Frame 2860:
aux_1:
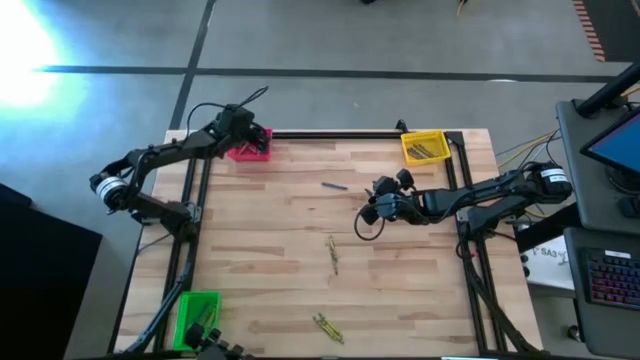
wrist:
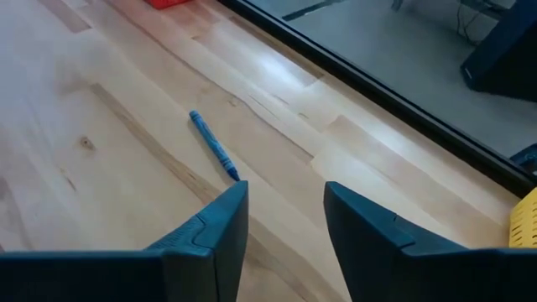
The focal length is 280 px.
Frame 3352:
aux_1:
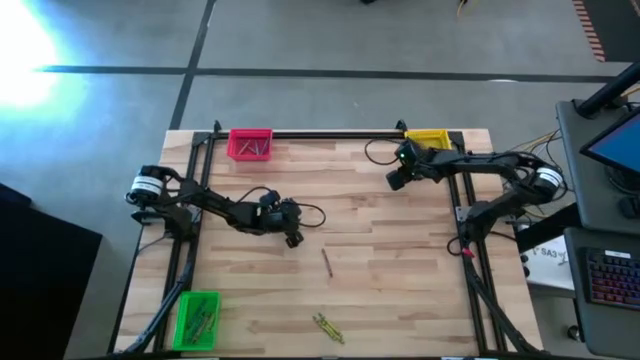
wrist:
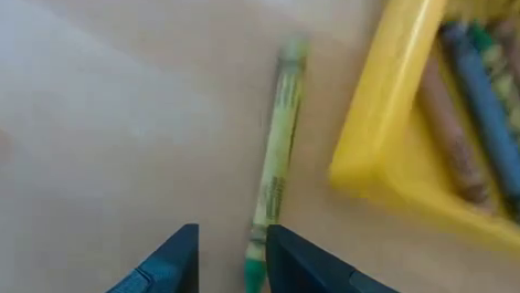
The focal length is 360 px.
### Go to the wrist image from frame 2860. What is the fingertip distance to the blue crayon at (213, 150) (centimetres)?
That's about 16.4 cm.

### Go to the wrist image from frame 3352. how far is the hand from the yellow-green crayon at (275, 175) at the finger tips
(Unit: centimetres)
The fingertips are 3.3 cm from the yellow-green crayon at (275, 175).

